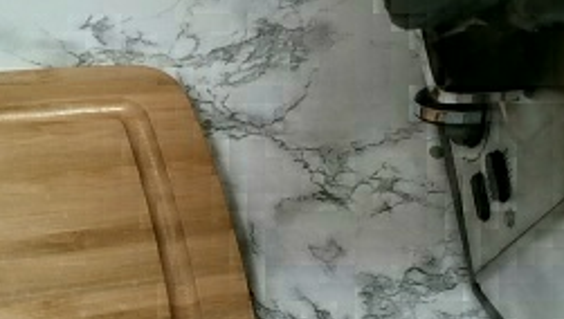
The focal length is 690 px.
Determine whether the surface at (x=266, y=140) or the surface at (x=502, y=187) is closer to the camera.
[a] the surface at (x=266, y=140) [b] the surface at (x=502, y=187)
[b] the surface at (x=502, y=187)

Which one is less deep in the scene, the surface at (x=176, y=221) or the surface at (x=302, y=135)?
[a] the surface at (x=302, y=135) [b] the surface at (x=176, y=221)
[b] the surface at (x=176, y=221)

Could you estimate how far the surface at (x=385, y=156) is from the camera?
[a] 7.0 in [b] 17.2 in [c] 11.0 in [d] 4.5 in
[c] 11.0 in

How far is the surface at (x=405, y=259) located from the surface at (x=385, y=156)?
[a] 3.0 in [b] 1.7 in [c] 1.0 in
[b] 1.7 in

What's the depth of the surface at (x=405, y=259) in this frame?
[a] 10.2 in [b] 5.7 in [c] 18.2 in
[a] 10.2 in

